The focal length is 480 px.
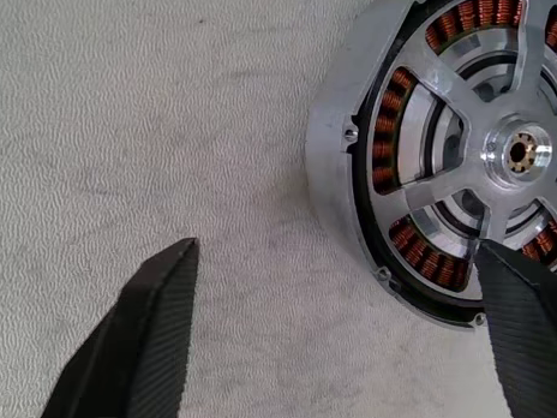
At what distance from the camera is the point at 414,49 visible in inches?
4.20

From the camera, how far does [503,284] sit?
8.9 cm

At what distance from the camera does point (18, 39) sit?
0.318ft

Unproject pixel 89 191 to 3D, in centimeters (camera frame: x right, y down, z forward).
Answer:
(-4.3, -0.4, 10.8)

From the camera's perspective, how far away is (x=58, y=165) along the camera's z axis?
10.4cm

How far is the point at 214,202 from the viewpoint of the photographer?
11.9 cm

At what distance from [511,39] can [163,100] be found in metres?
0.09

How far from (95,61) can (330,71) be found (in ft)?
0.19

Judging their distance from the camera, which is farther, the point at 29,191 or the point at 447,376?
the point at 447,376

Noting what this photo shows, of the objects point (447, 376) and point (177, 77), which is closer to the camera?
point (177, 77)

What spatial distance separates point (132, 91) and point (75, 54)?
0.046 ft

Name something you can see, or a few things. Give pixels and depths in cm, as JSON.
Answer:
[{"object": "round silver-rimmed motor housing", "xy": [483, 149], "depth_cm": 11.6}, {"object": "silver-hubbed spoked rotor", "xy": [520, 151], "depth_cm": 12.0}]

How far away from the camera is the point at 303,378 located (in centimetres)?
13.7

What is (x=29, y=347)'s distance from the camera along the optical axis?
11.0 centimetres

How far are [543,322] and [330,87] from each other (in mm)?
71

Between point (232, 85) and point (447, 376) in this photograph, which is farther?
point (447, 376)

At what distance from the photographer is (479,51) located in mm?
115

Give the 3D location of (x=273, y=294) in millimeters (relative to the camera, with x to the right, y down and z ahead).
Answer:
(-1, 23, 129)
